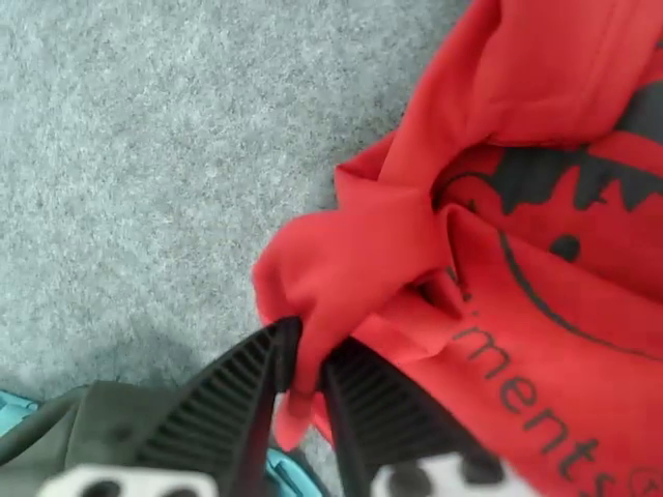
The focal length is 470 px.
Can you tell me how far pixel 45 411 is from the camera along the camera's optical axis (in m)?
0.21

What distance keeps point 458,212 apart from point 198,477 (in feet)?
0.36

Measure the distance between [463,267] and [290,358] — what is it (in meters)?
0.07

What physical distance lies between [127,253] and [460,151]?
16.2 cm

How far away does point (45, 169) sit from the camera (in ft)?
0.80

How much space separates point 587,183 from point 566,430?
7.8 centimetres

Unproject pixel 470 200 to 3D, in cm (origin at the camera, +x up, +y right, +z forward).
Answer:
(1.7, 4.7, 15.8)

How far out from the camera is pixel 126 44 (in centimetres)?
22.1

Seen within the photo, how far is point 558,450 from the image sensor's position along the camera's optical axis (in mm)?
151

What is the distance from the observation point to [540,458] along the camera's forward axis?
0.501 ft

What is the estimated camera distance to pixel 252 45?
7.82 inches

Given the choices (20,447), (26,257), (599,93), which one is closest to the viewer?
(599,93)

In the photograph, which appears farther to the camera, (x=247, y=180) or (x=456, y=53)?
(x=247, y=180)

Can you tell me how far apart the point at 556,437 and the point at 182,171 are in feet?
0.59

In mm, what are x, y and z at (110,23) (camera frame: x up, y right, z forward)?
(108, -105, 224)

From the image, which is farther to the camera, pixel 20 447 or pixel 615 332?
pixel 20 447

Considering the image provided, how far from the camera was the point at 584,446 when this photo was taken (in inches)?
5.87

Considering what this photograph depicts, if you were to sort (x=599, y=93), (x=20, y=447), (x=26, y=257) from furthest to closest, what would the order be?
(x=26, y=257), (x=20, y=447), (x=599, y=93)

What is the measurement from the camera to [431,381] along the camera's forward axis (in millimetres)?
158

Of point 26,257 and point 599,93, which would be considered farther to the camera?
point 26,257

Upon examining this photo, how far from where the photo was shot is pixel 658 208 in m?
0.14

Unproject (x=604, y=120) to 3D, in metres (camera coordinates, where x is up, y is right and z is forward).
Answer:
(0.038, 0.080, 0.138)

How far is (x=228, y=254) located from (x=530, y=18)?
144 millimetres
